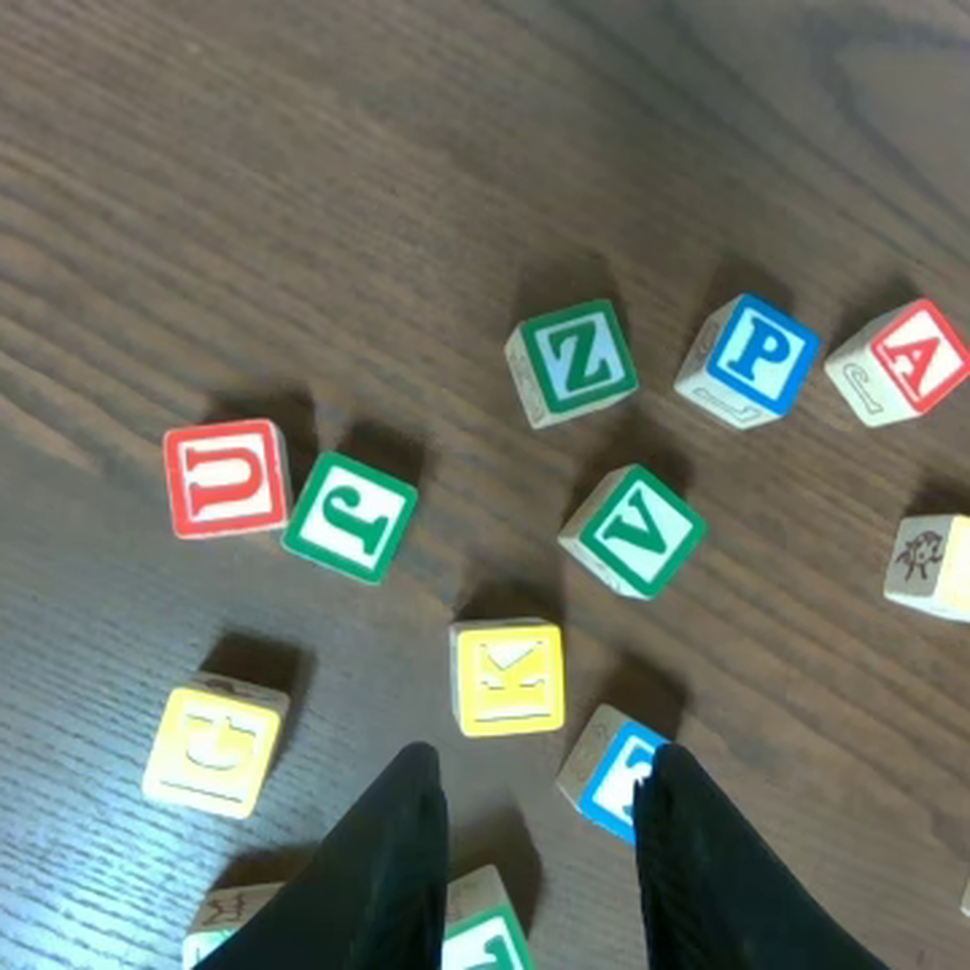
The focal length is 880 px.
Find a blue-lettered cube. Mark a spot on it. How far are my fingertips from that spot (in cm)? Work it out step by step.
Where the fingertips would meet: pixel (525, 795), depth ≈ 9.5 cm
Blue-lettered cube: pixel (607, 777), depth ≈ 25.5 cm
Forward = object depth − fingertip depth = 25.5 − 9.5 = 16.0 cm
Right of the fingertips ≈ 2.2 cm
Down from the fingertips ≈ 5.2 cm
Straight-line distance = √(forward² + right² + down²) = √(16.0² + 2.2² + 5.2²) = 17.0 cm
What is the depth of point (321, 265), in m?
0.282
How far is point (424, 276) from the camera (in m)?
0.287
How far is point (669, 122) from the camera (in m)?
0.307
